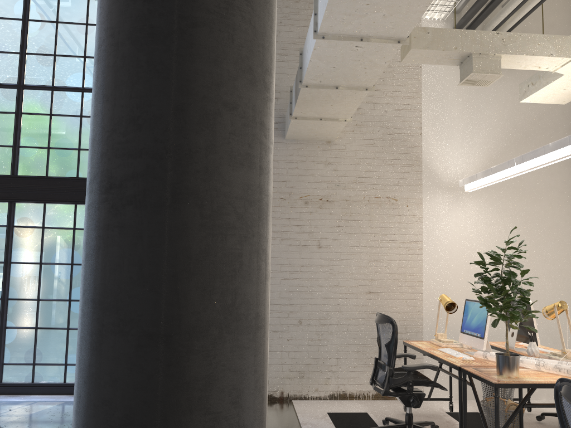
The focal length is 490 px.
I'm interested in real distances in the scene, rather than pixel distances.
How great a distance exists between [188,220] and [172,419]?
466 mm

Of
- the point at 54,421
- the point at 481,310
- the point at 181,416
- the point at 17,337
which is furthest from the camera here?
the point at 17,337

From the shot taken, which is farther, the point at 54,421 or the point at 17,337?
the point at 17,337

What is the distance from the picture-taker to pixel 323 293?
5.72 m

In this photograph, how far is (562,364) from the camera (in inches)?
146

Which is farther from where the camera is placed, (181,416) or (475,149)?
(475,149)

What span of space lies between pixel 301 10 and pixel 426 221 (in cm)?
297

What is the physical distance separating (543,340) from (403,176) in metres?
2.56

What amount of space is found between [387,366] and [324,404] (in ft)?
4.86

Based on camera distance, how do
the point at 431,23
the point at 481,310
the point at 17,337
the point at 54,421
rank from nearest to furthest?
the point at 481,310
the point at 54,421
the point at 17,337
the point at 431,23

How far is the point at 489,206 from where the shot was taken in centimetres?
599

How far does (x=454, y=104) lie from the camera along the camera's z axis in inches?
239

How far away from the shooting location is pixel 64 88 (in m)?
6.00

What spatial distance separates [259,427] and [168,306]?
43 cm

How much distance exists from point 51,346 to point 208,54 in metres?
5.47

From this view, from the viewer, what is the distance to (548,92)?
4433mm

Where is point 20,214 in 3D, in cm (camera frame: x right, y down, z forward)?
(-313, -8, 584)

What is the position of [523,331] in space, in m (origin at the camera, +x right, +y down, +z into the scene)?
(2.25, 1.04, 4.67)

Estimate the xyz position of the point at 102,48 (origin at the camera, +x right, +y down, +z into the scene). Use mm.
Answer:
(-487, -461, 1314)

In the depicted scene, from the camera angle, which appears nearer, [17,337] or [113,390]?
[113,390]

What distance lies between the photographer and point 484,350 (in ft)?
13.8

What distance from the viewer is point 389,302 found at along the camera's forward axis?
18.9 ft

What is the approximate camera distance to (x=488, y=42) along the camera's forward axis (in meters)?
3.68
